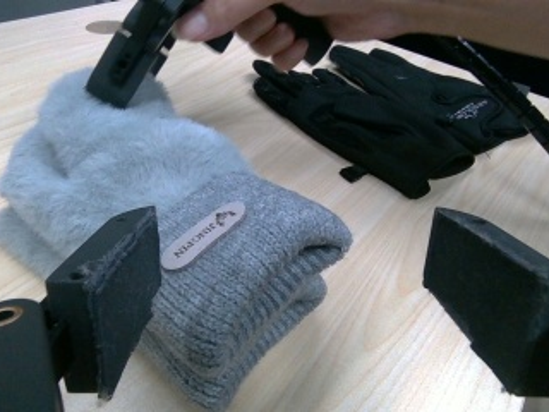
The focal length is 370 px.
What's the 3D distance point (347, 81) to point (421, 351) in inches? approx. 11.5 inches
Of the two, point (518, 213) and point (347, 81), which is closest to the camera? point (518, 213)
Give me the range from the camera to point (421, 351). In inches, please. approx. 7.4 inches
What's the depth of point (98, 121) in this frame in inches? approx. 7.8 inches
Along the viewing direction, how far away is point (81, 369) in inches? approx. 2.6 inches
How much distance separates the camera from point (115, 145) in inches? approx. 7.3 inches
